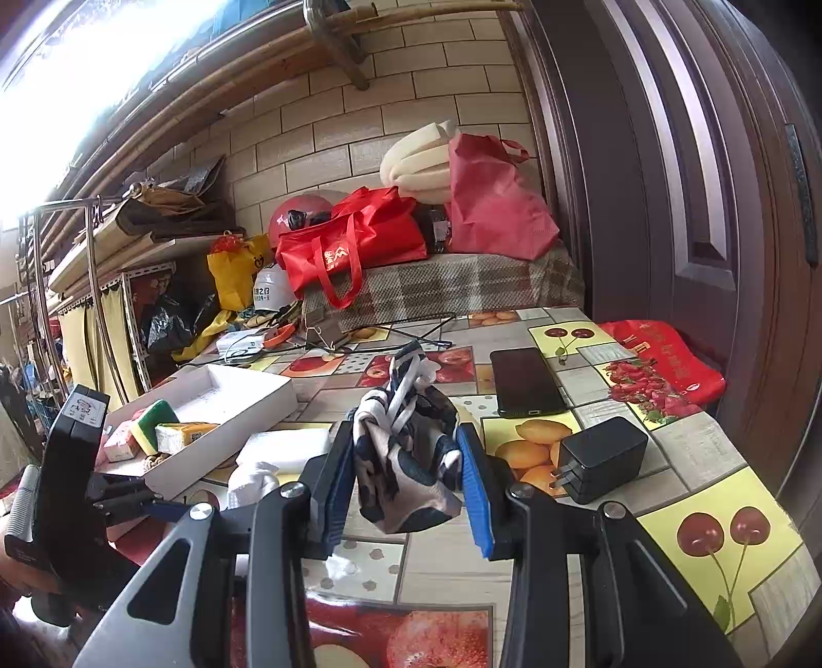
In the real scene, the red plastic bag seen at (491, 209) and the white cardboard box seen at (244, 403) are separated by 0.637 metres, point to point.
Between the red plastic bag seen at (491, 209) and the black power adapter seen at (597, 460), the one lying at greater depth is the red plastic bag.
